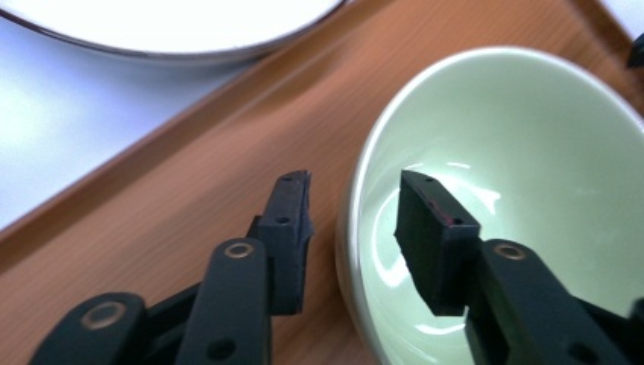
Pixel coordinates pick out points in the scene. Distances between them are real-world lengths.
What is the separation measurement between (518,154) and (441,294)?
0.097 m

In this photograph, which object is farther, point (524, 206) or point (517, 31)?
point (517, 31)

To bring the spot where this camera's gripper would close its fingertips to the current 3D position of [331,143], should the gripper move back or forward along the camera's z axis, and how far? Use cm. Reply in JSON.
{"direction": "forward", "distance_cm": 3.8}

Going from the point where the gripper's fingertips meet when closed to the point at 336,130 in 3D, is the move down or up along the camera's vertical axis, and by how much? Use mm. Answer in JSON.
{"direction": "up", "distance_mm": 32}

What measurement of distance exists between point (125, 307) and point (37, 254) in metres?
0.085

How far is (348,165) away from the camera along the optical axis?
15.1 cm

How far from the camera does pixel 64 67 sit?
12.9 centimetres

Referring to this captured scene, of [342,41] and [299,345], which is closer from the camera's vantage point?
[299,345]

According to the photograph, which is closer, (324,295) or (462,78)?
(462,78)

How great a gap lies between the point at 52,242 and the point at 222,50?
8.9 centimetres

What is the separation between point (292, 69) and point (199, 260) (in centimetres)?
9.2

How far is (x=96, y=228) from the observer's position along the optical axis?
0.389 ft

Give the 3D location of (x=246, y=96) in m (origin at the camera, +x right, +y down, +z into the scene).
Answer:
(-0.032, -0.037, 0.141)

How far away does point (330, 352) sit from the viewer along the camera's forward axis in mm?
132

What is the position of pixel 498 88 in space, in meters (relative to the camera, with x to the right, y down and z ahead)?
(0.066, -0.035, 0.122)

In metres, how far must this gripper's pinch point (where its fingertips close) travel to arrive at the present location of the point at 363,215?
0.033

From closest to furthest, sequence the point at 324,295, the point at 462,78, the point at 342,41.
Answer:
the point at 462,78
the point at 324,295
the point at 342,41

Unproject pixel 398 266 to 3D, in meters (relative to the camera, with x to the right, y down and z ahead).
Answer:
(0.034, 0.038, 0.147)

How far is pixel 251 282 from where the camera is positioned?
0.198 ft

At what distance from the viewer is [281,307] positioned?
75mm

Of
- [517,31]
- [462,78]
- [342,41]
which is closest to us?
[462,78]

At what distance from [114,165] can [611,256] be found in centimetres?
18.9

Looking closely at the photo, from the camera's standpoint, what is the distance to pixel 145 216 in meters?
0.124

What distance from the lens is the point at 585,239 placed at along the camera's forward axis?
5.33 inches

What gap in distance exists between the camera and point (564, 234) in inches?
5.56

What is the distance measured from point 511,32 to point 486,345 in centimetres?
19.7

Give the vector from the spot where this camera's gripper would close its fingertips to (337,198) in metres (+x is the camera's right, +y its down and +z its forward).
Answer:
(-0.003, -0.001, 0.033)
